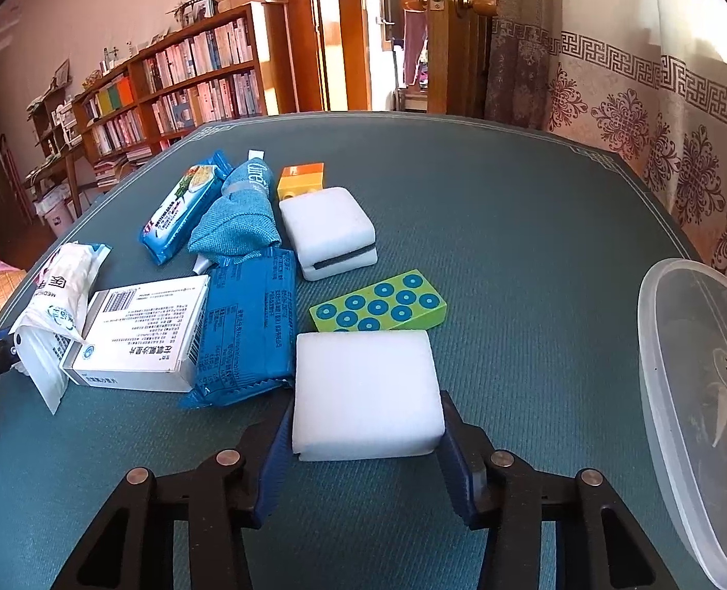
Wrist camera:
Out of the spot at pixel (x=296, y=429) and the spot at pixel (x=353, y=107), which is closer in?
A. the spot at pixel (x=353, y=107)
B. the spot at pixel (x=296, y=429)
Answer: B
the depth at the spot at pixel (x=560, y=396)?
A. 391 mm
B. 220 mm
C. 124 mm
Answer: C
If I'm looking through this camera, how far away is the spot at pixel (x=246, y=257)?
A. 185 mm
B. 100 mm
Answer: A
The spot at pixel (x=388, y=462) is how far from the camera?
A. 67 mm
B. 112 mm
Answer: B
